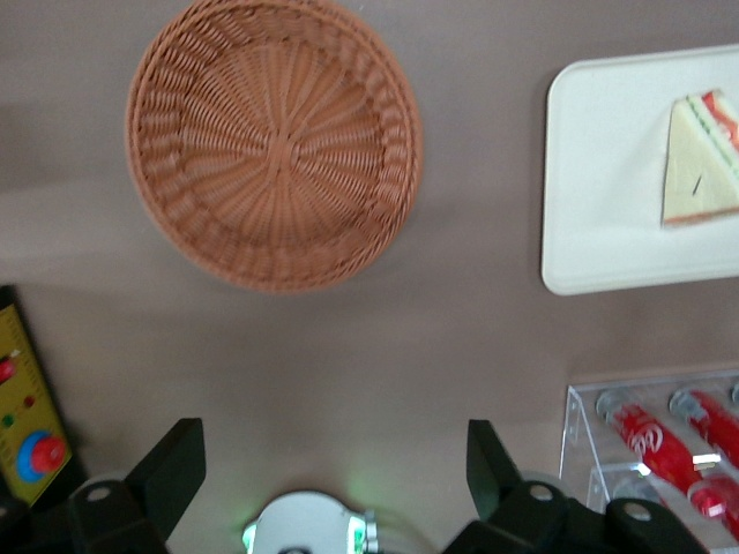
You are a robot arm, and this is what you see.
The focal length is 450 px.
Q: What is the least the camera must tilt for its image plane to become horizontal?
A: Approx. 21 deg
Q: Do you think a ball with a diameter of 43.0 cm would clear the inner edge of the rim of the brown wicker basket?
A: No
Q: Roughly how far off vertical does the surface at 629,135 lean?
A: Approx. 90 deg
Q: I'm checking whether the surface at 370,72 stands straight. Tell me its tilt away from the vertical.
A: Approx. 28 deg
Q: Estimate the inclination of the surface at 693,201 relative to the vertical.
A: Approx. 7 deg
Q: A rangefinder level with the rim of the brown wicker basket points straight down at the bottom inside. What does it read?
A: Approx. 4.6 cm
